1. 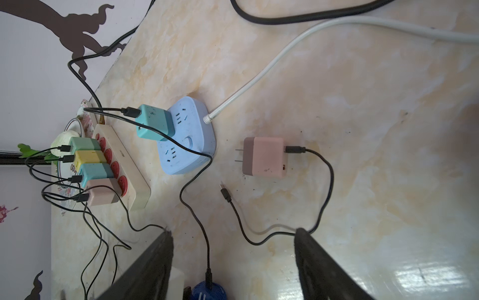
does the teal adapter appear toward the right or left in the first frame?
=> left
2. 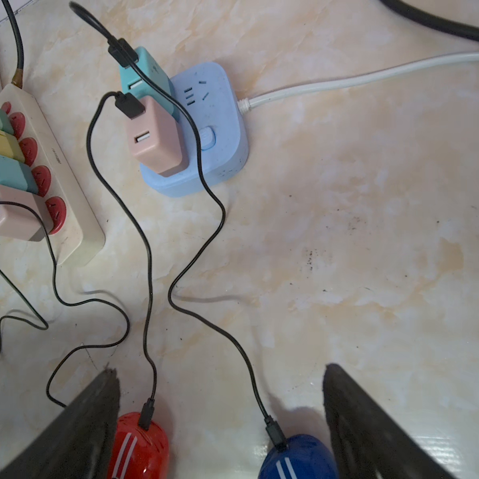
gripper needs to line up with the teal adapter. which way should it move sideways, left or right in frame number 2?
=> left
